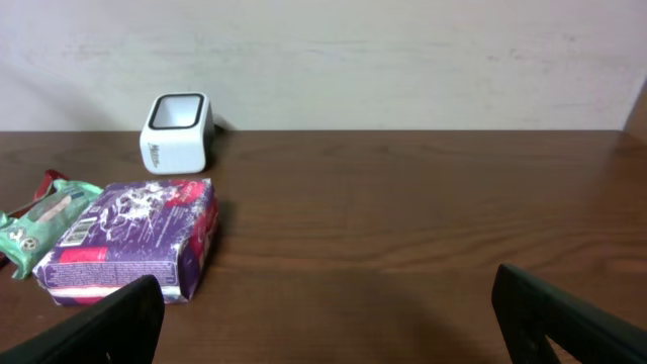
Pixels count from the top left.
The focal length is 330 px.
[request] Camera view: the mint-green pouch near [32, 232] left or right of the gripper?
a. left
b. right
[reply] a
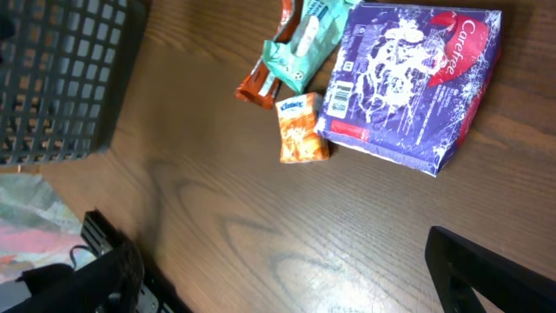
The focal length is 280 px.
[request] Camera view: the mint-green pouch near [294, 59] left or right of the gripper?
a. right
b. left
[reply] a
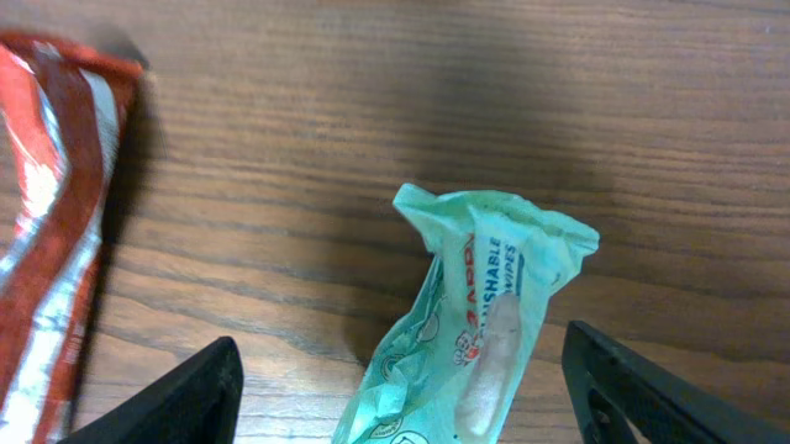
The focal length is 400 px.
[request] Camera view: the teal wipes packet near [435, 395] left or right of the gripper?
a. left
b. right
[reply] b
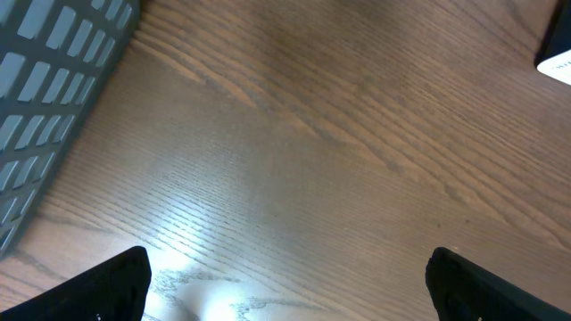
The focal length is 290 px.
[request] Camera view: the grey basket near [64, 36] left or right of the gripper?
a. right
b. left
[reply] b
